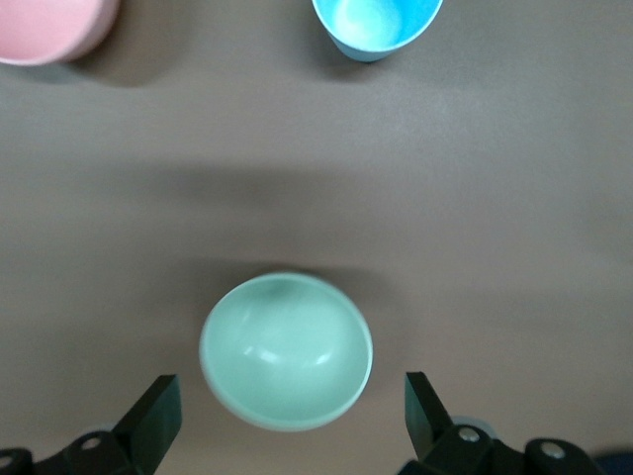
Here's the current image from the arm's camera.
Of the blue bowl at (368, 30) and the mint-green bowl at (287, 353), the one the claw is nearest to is the mint-green bowl.
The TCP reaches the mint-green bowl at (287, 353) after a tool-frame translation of 1.6 cm to the left, 6.3 cm down and 17.2 cm forward.
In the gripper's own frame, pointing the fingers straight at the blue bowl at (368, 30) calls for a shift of 4.8 cm to the right and 19.8 cm up.
